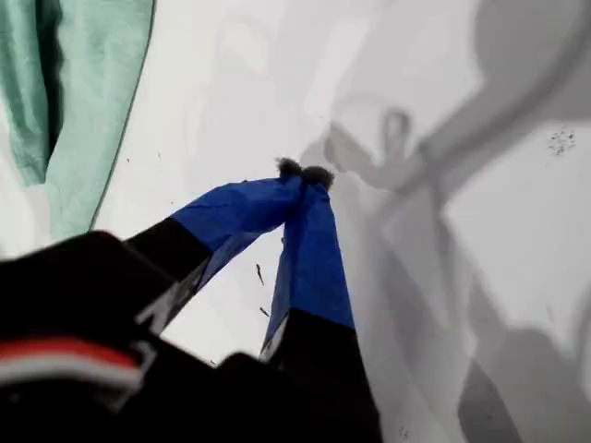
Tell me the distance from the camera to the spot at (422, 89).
0.130 m

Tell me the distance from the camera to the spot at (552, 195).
0.115 m

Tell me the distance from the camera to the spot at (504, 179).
0.122 m

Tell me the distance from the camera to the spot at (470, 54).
0.119 m

